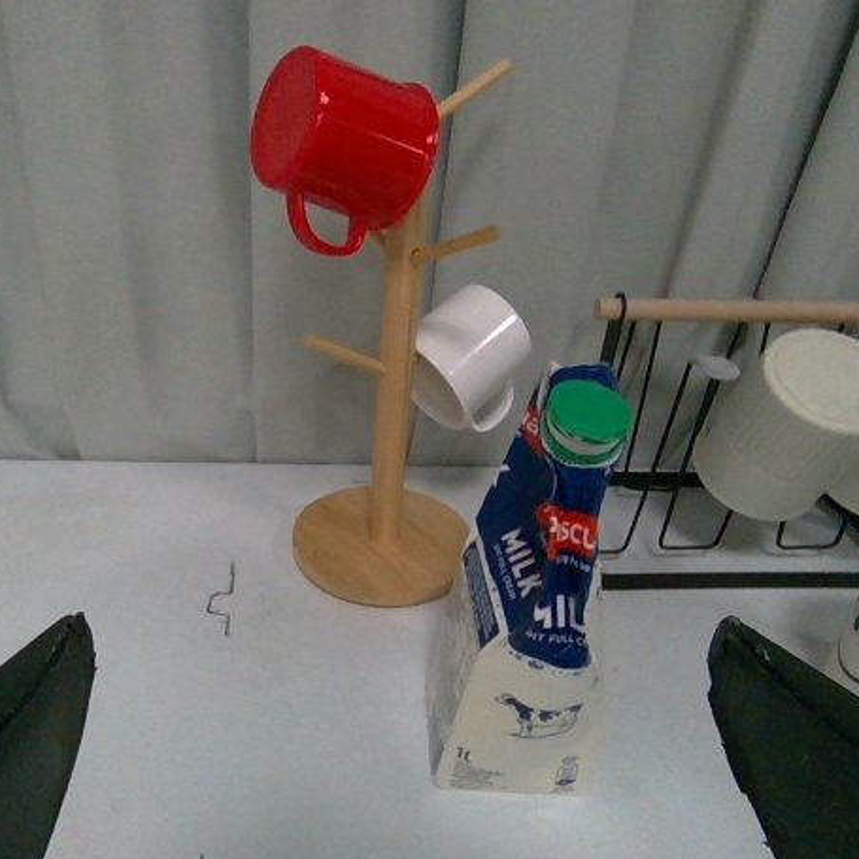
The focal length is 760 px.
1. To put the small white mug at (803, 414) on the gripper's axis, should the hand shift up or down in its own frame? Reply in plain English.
In the end effector's frame, pointing straight at the small white mug at (803, 414) requires the gripper to move down.
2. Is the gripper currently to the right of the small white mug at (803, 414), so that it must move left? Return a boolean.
False
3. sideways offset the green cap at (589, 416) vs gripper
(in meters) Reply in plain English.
The lateral offset of the green cap at (589, 416) from the gripper fingertips is 0.087 meters to the right.
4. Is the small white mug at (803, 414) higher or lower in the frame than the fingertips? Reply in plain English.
In the frame, the small white mug at (803, 414) appears higher than the fingertips.
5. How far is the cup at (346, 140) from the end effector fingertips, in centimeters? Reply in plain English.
The straight-line distance between the gripper tips and the cup at (346, 140) is 29.0 centimeters.
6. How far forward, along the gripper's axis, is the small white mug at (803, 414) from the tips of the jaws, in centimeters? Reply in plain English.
The axial distance from the jaws to the small white mug at (803, 414) is 28.2 centimeters.
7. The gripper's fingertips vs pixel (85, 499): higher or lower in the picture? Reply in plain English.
In the picture, the gripper's fingertips appear lower than pixel (85, 499).
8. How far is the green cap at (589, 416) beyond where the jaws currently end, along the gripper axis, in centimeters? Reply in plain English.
Counting only the direction the gripper points, the green cap at (589, 416) is ahead of the jaw tips by 16.1 centimeters.
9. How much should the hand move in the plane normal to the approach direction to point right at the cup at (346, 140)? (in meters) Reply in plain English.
In the gripper's own frame, pointing the fingers straight at the cup at (346, 140) calls for a shift of 0.004 meters to the right and 0.027 meters up.
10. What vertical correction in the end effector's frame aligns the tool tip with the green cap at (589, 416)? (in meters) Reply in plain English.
The up/down move of the end effector in its own frame that lines it up with the green cap at (589, 416) is 0.048 meters down.
